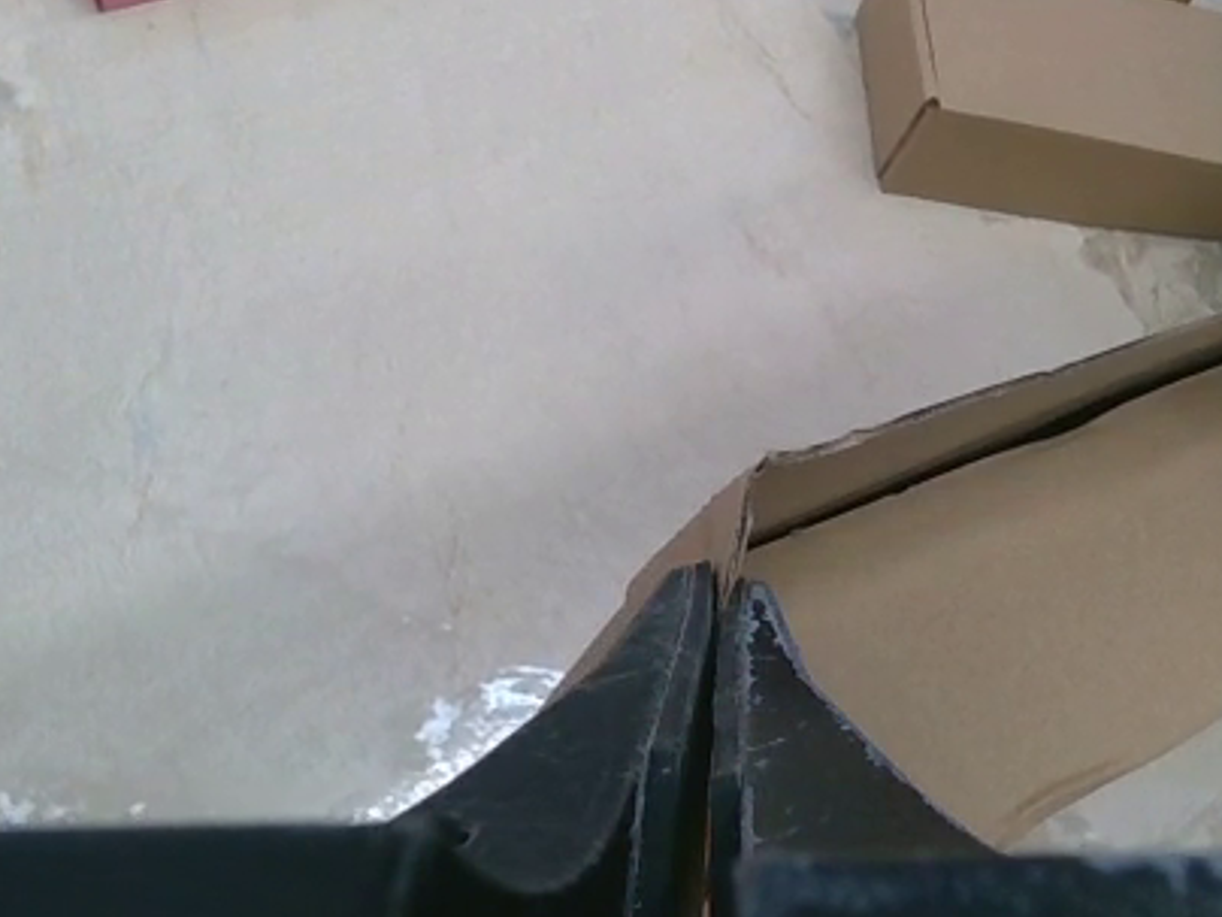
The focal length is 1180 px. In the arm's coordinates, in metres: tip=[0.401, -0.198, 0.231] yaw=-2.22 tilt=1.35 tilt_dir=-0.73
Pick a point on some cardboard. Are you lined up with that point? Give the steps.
Cardboard: pixel (1029, 92)
Spot straight below the gripper: (499, 844)
Gap right in the image ≈ 0.172 m
Gap up in the image ≈ 0.285 m
Image right, in the arm's axes = (cos(yaw), sin(yaw)) = (cos(-2.22), sin(-2.22)) = (-0.605, -0.797)
Image up, in the arm's axes = (-sin(yaw), cos(yaw)) = (0.797, -0.605)
Move = gap right × image right + gap up × image up = 0.172 × (-0.605, -0.797) + 0.285 × (0.797, -0.605) = (0.123, -0.310) m
Goal = tip + move = (0.401, -0.198) + (0.123, -0.310) = (0.524, -0.508) m
Length of the move = √(0.123² + (-0.310)²) = 0.334 m
Lined up (within 0.02 m)? 0.334 ≥ 0.02, so no
